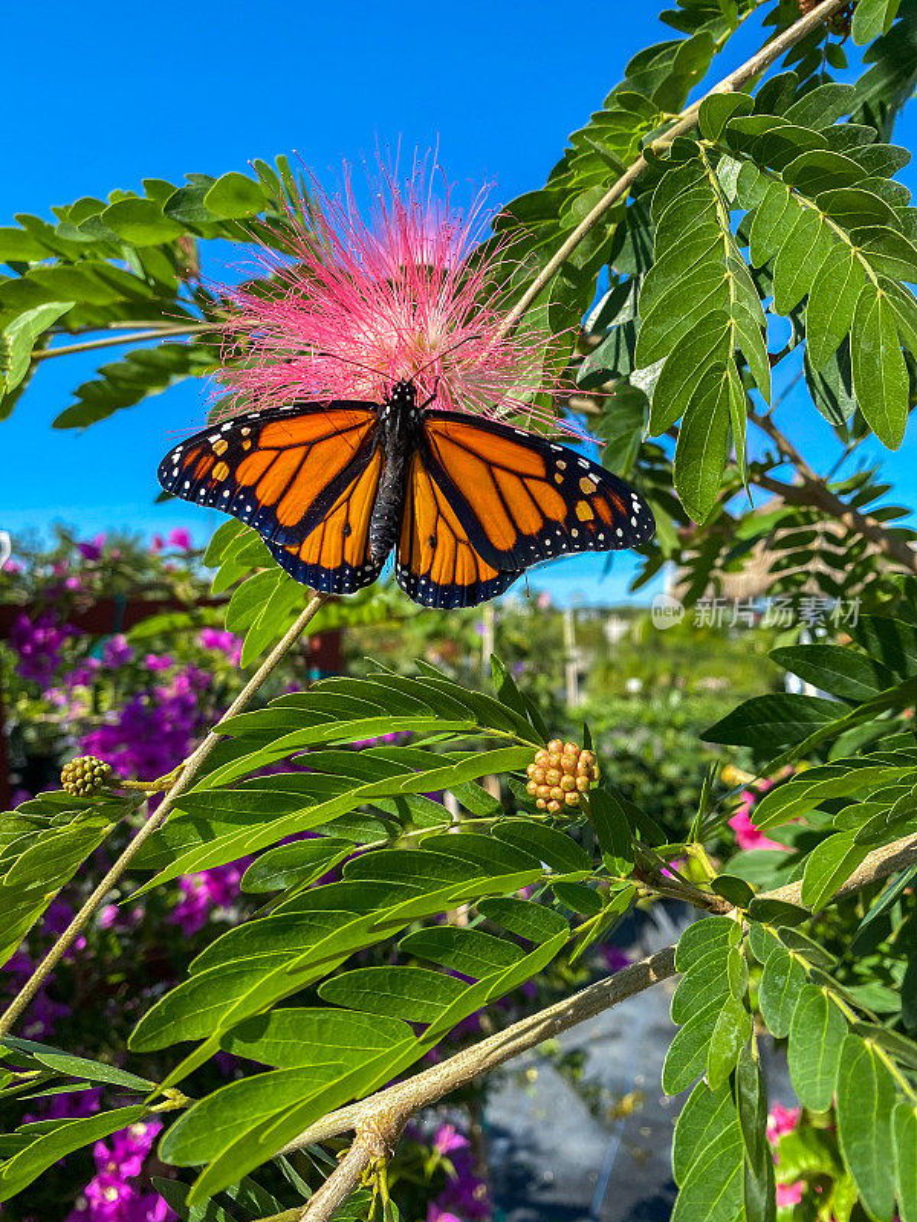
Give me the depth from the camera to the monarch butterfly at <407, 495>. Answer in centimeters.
23.8 cm
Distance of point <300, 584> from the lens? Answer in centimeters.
22.6 cm
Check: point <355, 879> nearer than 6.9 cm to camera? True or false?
False
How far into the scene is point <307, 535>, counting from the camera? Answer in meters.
0.224 m
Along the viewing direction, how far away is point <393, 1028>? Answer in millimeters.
155 mm
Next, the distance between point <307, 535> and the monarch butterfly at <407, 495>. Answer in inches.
1.0 in
